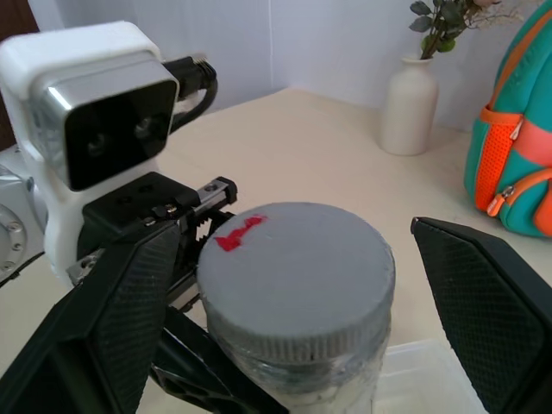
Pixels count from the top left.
Give the depth of point (x=493, y=109) relative to the camera. I need it in cm. Round it.
=> 35 centimeters
I need to know which is nearer the camera, point (x=419, y=53) or point (x=361, y=226).
=> point (x=361, y=226)
Please tell me whether the lid at pixel (x=293, y=275) or point (x=401, y=134) is farther from the camera.
=> point (x=401, y=134)
what is distance of point (x=137, y=282) to the camera
I need it in cm. Round it.
=> 7 centimeters
